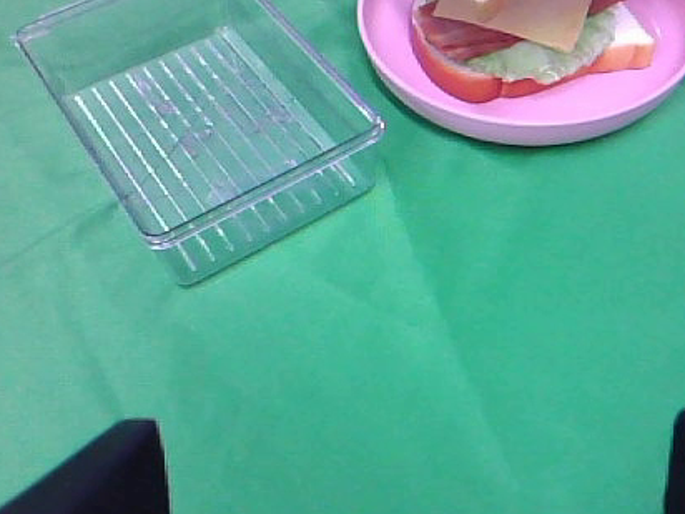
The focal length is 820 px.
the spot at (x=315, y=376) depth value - 15.6 inches
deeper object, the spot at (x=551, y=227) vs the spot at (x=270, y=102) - The spot at (x=270, y=102)
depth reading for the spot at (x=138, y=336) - 16.4 inches
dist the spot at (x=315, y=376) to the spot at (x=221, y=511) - 2.9 inches
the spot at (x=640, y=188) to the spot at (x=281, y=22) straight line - 8.9 inches
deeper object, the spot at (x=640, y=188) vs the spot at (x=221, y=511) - The spot at (x=640, y=188)
